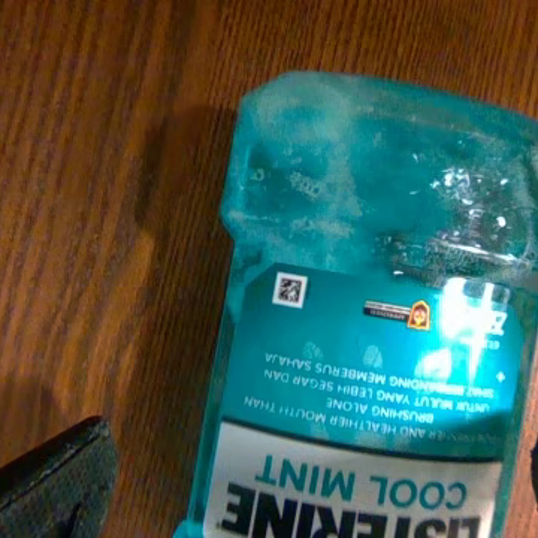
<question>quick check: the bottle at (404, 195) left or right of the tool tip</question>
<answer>right</answer>
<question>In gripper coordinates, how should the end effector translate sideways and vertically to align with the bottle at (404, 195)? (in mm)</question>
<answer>16 mm to the right, then 46 mm up</answer>
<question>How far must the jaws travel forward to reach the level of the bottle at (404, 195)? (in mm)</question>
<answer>about 17 mm</answer>
